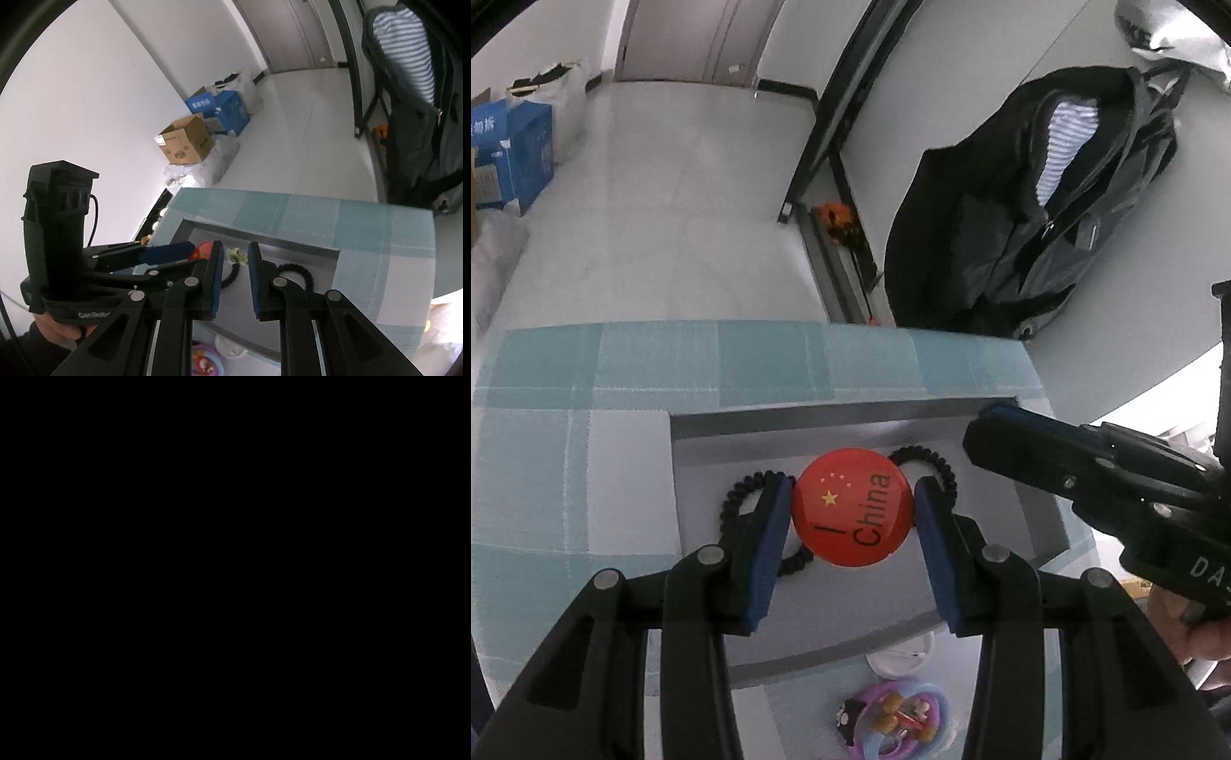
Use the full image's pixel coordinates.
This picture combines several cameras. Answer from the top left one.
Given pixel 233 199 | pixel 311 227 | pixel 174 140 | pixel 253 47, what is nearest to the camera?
pixel 311 227

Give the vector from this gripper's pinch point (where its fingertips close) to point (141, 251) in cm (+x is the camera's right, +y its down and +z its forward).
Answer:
(-10.0, 1.6, 3.2)

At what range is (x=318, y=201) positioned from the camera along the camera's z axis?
21.9 centimetres

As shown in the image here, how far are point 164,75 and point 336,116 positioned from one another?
1.162 meters

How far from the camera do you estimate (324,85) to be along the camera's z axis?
122.8 cm

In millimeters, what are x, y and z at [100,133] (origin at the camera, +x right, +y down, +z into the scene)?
(-732, -360, 703)

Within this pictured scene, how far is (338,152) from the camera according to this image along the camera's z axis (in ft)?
2.514

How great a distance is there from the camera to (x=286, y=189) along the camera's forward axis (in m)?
0.784

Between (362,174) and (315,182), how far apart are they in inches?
9.10

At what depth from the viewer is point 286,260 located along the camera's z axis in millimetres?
183

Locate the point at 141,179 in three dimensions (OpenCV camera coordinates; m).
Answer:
(-0.575, -0.126, 0.965)

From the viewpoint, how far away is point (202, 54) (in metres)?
1.111

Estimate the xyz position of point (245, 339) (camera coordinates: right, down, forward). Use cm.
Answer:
(0.9, 15.0, 14.9)

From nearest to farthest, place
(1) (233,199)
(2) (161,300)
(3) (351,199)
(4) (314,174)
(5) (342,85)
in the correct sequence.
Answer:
(2) (161,300) → (1) (233,199) → (3) (351,199) → (4) (314,174) → (5) (342,85)

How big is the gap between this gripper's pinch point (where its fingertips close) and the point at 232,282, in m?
0.095

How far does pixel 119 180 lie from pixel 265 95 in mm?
1451

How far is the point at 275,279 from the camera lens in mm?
79

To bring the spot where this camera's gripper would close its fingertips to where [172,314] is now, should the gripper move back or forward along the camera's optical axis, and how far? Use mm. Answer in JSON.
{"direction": "back", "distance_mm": 74}

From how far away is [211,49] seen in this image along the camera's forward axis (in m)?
1.167

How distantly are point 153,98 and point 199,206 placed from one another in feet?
3.244

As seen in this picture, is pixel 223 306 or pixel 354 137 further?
pixel 354 137

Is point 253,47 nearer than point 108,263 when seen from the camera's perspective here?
No

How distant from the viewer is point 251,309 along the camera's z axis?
0.172 m

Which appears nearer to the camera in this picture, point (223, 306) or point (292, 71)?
point (223, 306)

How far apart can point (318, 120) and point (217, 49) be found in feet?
3.852

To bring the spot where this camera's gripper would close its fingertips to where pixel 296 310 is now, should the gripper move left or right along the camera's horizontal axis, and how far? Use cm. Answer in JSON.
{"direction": "right", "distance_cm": 2.2}

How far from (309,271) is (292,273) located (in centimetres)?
1.9
